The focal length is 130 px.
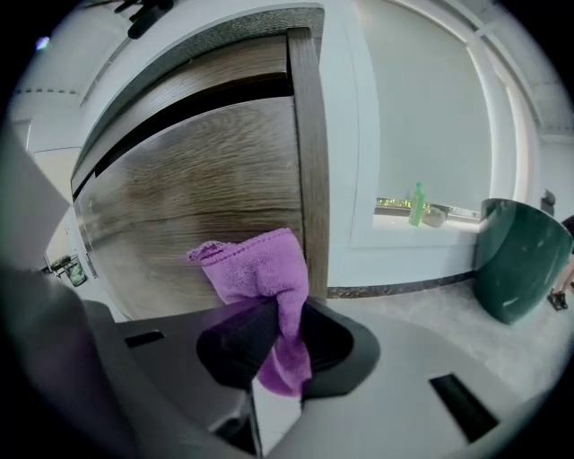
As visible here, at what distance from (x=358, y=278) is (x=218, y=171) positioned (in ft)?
2.462

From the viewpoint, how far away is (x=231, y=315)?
6.0 cm

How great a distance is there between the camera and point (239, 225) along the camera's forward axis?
9.3cm

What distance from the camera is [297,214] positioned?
90 millimetres

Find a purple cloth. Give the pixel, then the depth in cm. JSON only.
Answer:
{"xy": [256, 269], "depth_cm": 9.4}

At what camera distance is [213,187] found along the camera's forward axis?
0.085 m

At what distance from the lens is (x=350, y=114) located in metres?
0.422

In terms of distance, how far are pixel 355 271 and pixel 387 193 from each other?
444 mm

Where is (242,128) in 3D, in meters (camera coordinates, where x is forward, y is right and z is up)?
(0.073, -0.030, 0.066)

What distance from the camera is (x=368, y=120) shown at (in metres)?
0.421

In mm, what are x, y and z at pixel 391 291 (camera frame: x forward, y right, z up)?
(632, 585, -356)

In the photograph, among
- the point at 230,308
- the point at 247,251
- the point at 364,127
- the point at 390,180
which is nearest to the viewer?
the point at 230,308

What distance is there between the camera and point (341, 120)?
0.436 m

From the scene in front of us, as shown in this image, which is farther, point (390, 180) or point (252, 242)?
point (390, 180)

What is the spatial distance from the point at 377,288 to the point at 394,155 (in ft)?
2.318

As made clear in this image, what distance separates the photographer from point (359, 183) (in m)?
0.507

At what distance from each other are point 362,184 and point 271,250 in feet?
1.829

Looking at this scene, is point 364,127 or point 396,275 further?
point 396,275
